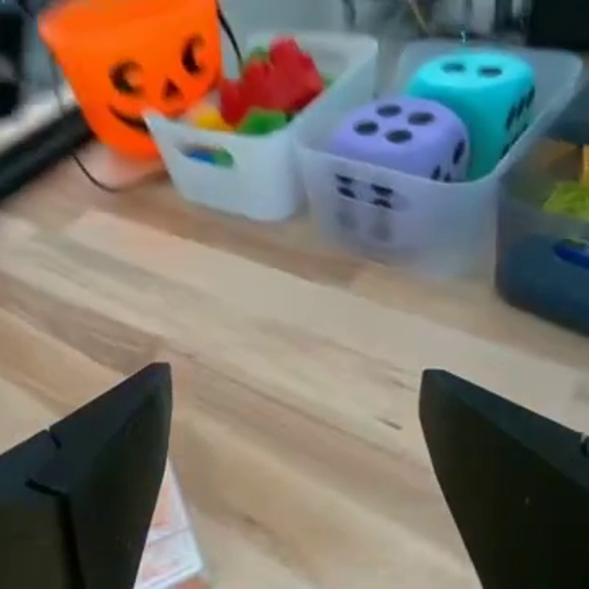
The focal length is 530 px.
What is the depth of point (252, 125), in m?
0.43
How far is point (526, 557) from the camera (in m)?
0.07
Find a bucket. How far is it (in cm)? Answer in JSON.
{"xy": [136, 48], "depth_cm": 46.4}
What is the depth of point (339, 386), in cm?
31.6
